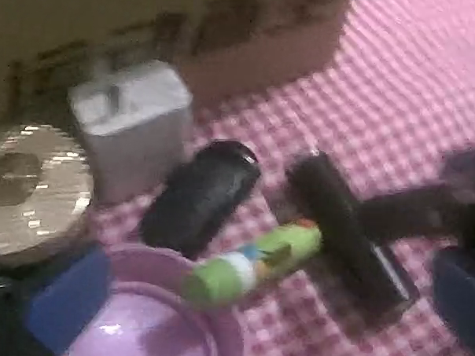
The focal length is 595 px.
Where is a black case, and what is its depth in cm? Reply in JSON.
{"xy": [201, 198], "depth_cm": 23.8}
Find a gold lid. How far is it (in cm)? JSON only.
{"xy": [19, 198], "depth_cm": 18.9}
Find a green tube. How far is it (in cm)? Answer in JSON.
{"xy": [254, 272], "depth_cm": 19.7}
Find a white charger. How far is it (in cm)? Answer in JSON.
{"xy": [132, 123], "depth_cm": 21.7}
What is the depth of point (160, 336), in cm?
20.3
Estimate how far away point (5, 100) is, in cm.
20.3
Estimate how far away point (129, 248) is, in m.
0.205
